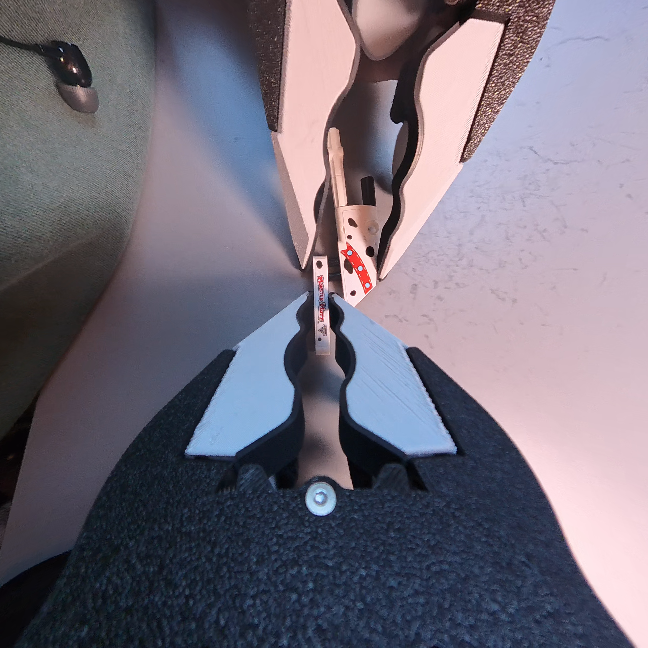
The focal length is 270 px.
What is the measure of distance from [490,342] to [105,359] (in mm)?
215

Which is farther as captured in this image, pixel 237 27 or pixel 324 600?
pixel 237 27

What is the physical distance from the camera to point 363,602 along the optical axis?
1.57 inches

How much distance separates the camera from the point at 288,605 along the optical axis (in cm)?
4.0

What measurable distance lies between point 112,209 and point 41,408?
0.344 feet

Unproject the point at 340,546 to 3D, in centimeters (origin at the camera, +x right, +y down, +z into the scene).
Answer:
(0.3, 3.7, 4.6)

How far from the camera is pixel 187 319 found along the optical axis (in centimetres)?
14.7

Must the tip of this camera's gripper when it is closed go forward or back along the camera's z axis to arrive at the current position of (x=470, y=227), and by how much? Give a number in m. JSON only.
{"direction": "forward", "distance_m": 0.019}

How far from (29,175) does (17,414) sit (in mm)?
105

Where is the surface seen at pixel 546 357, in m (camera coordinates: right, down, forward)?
(0.137, 0.021, 0.167)

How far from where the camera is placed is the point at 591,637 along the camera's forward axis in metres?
0.04

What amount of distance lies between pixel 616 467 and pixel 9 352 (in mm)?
317

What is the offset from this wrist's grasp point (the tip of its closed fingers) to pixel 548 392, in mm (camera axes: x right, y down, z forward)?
(135, 56, 11)

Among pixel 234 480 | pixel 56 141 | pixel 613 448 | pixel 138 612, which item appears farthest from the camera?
pixel 613 448

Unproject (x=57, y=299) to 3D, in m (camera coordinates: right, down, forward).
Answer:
(-0.116, -0.011, 0.118)

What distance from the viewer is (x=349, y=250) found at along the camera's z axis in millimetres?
149

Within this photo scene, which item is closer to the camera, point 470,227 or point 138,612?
point 138,612

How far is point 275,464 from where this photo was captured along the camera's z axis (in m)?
0.07

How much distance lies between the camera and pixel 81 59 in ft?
0.35

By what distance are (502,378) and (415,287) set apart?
0.246 ft

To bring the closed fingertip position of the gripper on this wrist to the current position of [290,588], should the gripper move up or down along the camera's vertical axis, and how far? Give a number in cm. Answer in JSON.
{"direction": "down", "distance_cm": 5.4}

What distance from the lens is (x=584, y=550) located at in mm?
154

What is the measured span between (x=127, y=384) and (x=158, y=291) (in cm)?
5.0

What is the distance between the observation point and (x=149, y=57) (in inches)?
6.20

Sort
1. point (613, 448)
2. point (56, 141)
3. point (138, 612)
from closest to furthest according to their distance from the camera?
point (138, 612) < point (56, 141) < point (613, 448)

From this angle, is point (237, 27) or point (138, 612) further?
point (237, 27)

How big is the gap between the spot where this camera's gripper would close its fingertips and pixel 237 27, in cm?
18.0
